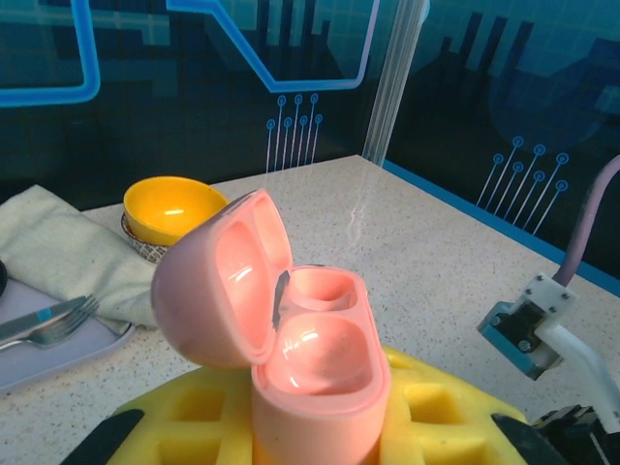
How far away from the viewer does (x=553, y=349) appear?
0.189 meters

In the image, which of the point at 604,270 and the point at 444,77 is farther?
the point at 444,77

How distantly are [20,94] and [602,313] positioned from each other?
739 millimetres

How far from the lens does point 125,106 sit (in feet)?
1.566

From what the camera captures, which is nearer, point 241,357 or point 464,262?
point 241,357

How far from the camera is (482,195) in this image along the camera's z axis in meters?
0.699

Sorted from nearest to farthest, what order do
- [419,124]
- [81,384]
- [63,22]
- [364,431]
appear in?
[364,431]
[81,384]
[63,22]
[419,124]

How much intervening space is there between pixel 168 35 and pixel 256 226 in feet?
1.594

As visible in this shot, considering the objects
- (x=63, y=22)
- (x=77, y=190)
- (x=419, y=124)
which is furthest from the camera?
(x=419, y=124)

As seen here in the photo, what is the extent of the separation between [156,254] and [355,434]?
366 mm

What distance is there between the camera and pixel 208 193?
1.469 ft

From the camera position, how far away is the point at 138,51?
0.456 m

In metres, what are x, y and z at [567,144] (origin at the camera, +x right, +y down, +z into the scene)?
(0.398, -0.135, 0.578)

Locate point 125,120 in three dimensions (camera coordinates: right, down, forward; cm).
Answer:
(-23.9, -14.4, 48.6)

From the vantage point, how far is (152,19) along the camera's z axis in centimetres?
44.9

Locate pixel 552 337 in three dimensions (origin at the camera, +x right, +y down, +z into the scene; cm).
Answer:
(12.3, 5.4, 18.9)

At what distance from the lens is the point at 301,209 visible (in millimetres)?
588

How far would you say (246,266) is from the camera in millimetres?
67

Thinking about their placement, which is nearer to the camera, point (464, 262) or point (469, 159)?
point (464, 262)

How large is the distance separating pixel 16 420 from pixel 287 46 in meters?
0.561

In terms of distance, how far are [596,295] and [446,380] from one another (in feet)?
1.900

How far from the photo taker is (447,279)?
49.4 centimetres

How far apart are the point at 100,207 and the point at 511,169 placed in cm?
65.6
